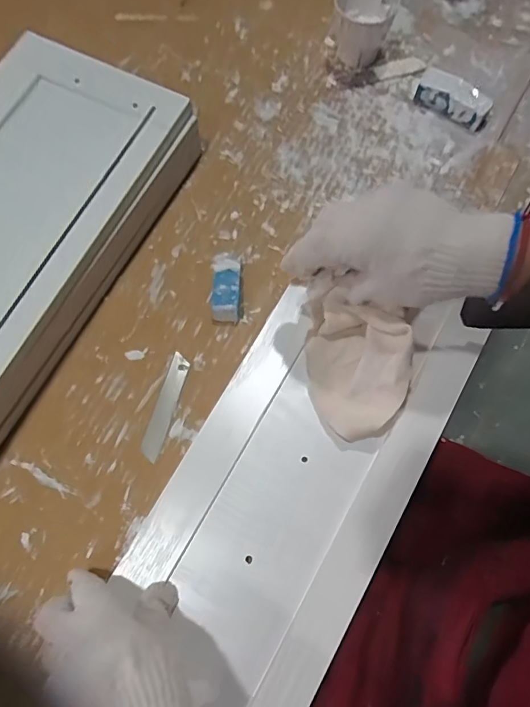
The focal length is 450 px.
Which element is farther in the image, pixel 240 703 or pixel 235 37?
pixel 235 37

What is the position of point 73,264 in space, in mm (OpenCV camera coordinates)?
(-173, -67, 439)

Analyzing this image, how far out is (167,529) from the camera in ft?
1.091

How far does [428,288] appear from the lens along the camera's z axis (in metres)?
0.323

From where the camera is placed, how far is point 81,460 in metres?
0.372

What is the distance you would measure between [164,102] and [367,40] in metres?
0.214

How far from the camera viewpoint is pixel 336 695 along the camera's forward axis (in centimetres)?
36.0

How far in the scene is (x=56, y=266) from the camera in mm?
433

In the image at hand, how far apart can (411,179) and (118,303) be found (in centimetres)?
31.4

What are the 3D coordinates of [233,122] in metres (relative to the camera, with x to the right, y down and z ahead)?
(-0.034, -0.219, 0.546)

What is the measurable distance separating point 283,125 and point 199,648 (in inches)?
20.09

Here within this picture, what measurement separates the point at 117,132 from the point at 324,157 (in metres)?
0.201

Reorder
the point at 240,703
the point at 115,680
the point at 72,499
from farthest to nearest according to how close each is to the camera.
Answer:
1. the point at 72,499
2. the point at 240,703
3. the point at 115,680

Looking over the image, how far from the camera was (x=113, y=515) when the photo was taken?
0.352m

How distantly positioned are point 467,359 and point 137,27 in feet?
1.657

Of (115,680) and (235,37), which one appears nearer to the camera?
(115,680)

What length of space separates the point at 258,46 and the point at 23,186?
29.5cm

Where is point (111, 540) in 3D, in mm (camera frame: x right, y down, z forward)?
(-126, 157, 342)

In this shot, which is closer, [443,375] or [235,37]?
[443,375]

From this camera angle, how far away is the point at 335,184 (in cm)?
50.9

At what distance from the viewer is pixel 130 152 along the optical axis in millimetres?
468

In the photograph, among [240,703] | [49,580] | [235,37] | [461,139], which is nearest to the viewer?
[240,703]

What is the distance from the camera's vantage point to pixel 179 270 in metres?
0.462
